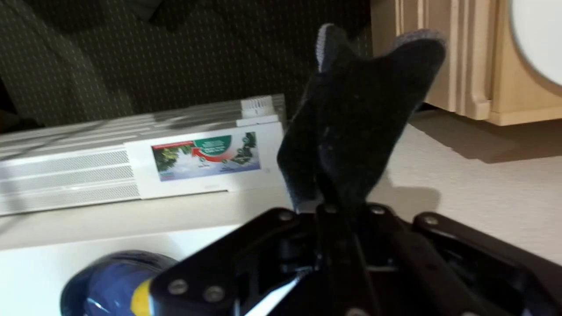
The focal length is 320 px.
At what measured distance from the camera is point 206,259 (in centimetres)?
9.5

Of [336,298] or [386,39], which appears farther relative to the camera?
[386,39]

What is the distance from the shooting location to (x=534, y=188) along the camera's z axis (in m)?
0.490

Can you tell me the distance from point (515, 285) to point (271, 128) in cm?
52.4

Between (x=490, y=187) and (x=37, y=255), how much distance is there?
732mm

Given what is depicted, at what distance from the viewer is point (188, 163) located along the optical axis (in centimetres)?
62.8

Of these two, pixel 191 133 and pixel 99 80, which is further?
pixel 99 80

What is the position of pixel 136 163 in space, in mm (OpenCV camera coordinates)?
(-286, 8, 639)

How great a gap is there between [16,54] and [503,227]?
1.548 meters

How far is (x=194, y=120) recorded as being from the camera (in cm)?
75.5

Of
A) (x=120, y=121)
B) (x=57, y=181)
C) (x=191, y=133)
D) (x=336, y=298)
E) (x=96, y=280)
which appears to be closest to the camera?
(x=336, y=298)

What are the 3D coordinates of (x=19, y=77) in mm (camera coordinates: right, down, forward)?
(-982, -309, 1214)

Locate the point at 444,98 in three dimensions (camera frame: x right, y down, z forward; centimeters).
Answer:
(28.4, -10.6, 56.0)

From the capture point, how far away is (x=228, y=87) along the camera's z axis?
1.206 m

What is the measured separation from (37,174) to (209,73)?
2.222ft

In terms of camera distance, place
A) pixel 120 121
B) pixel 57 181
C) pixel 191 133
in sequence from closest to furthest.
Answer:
pixel 191 133
pixel 57 181
pixel 120 121

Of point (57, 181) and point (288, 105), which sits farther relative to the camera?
point (288, 105)

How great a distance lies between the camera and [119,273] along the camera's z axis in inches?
17.02

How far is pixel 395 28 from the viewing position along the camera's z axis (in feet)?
2.684

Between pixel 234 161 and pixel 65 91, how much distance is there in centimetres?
98.3

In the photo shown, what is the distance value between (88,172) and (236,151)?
0.309 m

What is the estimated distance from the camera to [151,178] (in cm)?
64.8

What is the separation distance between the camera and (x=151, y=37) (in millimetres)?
1146
